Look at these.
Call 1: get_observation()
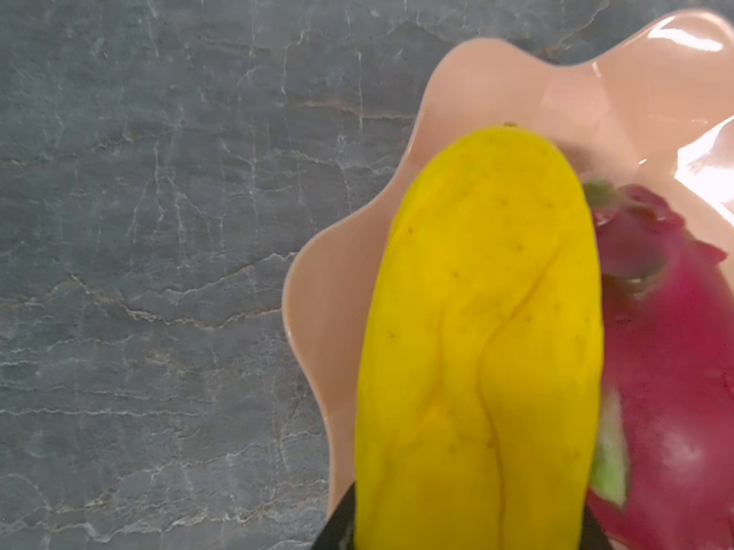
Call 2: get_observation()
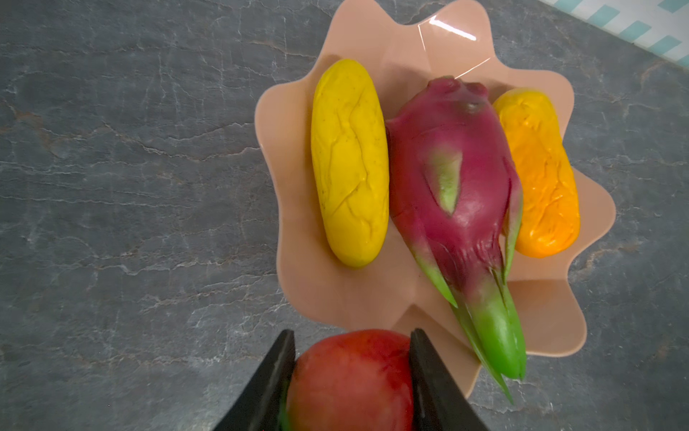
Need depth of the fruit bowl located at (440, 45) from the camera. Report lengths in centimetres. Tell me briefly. I'd estimate 19.7 cm.
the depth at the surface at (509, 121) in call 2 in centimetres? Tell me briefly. 17.3 cm or so.
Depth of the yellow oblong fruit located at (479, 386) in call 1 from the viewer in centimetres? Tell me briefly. I'd say 6.6 cm.
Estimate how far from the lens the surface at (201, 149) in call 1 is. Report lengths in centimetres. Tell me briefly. 23.7 cm.
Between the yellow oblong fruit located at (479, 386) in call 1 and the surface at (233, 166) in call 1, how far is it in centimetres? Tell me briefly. I'd say 19.7 cm.
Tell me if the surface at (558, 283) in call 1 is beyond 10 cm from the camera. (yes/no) no
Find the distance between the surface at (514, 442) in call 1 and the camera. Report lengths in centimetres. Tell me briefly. I'd say 6.5 cm.
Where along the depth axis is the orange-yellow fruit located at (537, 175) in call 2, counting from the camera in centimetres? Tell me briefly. 16.5 cm.
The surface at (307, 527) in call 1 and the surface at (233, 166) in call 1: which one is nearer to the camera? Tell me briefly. The surface at (307, 527) in call 1, by the look of it.
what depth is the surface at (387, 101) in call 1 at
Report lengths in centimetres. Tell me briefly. The surface at (387, 101) in call 1 sits about 23.0 cm away.
